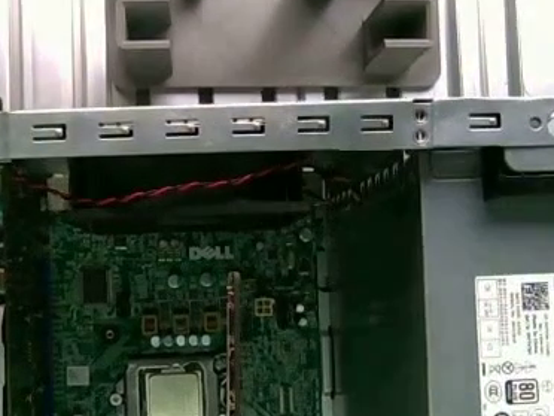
**how about the spot at column 396, row 133, is it farther than 10 centimetres from the camera**
Yes

**Tell me the distance between the camera and the spot at column 58, row 228. A rough figure will do.**
34 centimetres

**Find the distance between the spot at column 507, row 187 and the camera. A rough figure will do.**
22 centimetres

**am i right that the spot at column 516, row 360 is further from camera than the spot at column 84, row 15**
No

**What's the range from the camera to the spot at column 259, row 194? A rough figure will do.**
21 centimetres

